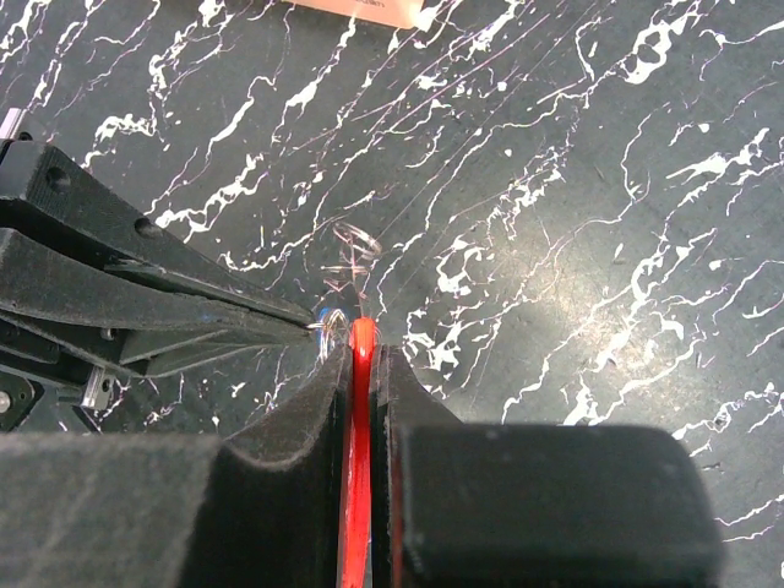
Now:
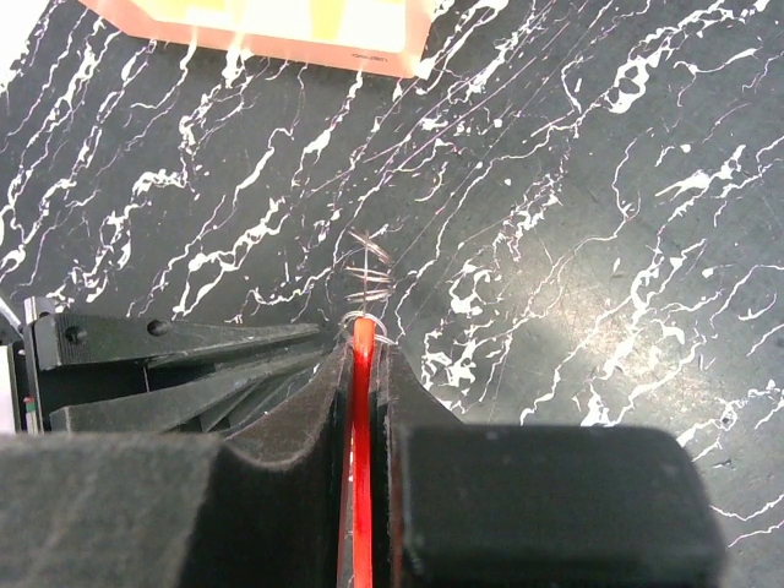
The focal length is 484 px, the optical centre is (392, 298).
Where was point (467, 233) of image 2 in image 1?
[460, 206]
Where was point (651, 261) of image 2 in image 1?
[655, 249]
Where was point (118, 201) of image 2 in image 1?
[78, 147]
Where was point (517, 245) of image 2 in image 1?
[513, 223]
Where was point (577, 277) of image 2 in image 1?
[575, 261]
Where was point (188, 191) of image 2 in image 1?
[156, 141]
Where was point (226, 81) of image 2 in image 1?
[203, 18]
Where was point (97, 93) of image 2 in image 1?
[57, 22]
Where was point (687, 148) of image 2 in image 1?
[706, 128]
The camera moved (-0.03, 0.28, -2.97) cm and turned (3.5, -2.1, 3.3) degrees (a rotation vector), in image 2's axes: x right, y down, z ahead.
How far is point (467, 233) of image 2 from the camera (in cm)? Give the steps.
Same point in image 1: (460, 206)
Lens distortion: small
Corrected for the turn = (460, 206) rotated by (-3.5, 2.1, -3.3) degrees = (473, 232)
Disparity in x = 473 - 467 = 6 px, too small to triangulate
Depth by eye ~ 38.5 cm
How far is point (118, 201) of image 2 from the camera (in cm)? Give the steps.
Same point in image 1: (78, 147)
Lens distortion: small
Corrected for the turn = (78, 147) rotated by (-3.5, 2.1, -3.3) degrees = (100, 199)
Disparity in x = 100 - 118 = -18 px
Pixels from centre = 100 - 392 = -292 px
Depth = (focal length * move right - pixels from centre * move ahead) / disparity = (484 * (-0.03) - (-292) * (-2.97)) / (-18) = (-14.52 - 867.24) / (-18) = -881.76 / (-18) = 49.0 cm
